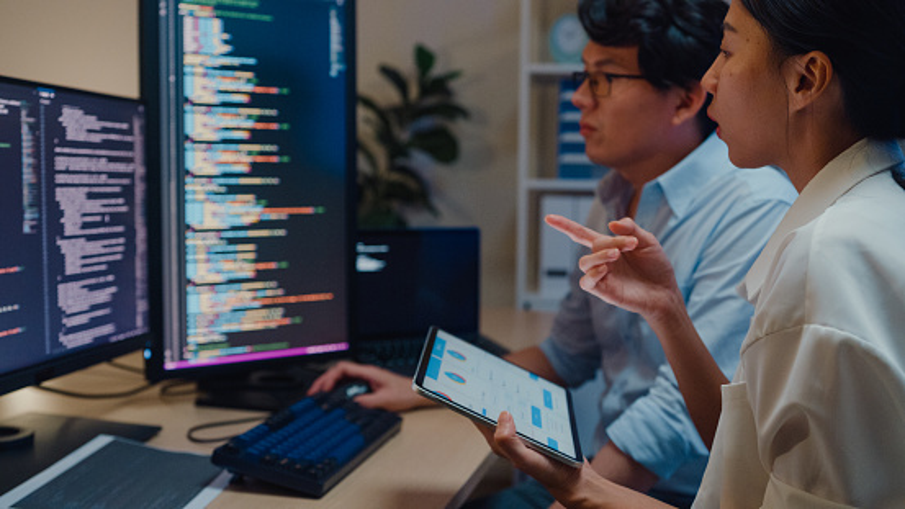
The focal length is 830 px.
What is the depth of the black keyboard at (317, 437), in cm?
106.7
